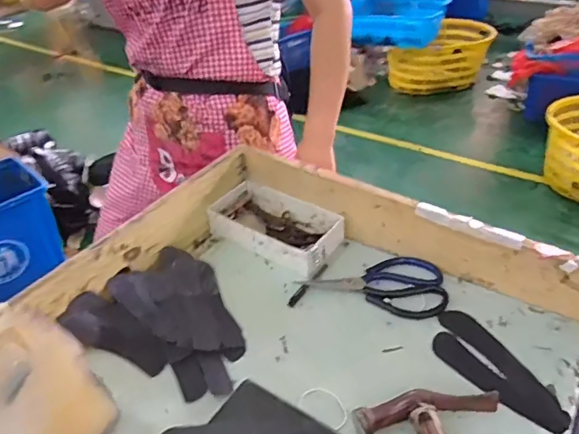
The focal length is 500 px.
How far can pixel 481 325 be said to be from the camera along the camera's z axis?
61.3 cm

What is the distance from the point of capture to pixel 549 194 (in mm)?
2065

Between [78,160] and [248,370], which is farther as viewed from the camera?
[78,160]

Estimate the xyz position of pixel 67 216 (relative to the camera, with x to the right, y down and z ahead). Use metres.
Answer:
(-0.868, -0.001, 1.927)

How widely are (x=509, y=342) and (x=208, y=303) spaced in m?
0.367

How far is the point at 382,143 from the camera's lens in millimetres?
2435

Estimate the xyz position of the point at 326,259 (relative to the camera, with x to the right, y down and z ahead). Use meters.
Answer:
(0.052, 0.060, 0.706)

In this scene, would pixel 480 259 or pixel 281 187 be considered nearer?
pixel 480 259

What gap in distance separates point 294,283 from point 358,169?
6.131 ft

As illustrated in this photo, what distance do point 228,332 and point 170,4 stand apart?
0.480 m

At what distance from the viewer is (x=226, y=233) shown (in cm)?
73.9

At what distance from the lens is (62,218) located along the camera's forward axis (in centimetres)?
191.8

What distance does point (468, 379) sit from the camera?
21.38 inches

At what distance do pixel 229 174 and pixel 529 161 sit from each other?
1.891 meters

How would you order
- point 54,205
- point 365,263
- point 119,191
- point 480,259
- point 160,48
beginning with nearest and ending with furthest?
point 480,259 → point 365,263 → point 160,48 → point 119,191 → point 54,205

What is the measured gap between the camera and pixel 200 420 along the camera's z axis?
20.11 inches

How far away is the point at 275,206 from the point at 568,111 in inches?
67.36

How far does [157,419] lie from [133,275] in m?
0.195

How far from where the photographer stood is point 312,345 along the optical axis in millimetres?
594

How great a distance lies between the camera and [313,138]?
0.867 m

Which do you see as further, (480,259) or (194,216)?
(194,216)

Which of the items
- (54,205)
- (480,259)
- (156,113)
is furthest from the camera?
(54,205)

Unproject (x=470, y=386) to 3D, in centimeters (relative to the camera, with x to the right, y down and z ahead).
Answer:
(19.2, 18.1, 53.5)
